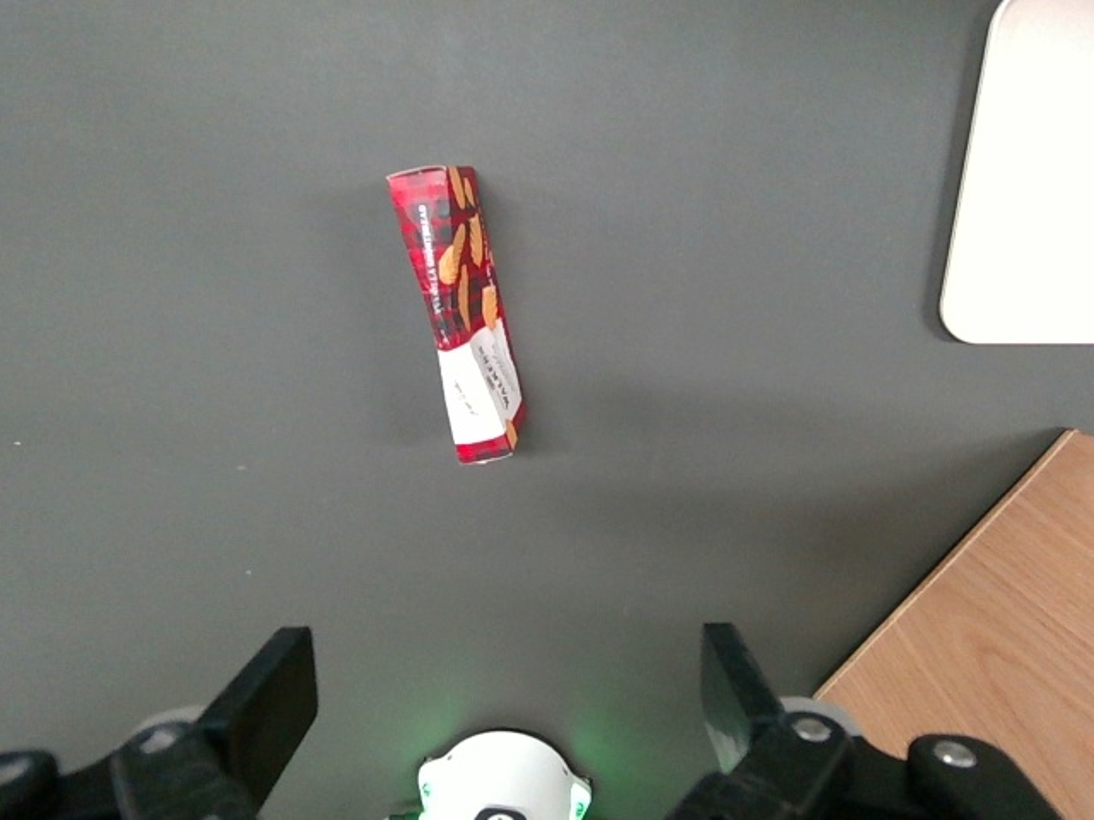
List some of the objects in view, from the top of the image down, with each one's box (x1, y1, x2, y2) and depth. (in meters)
red snack box: [388, 166, 525, 463]; 0.443 m
wooden board: [817, 430, 1094, 818]; 0.519 m

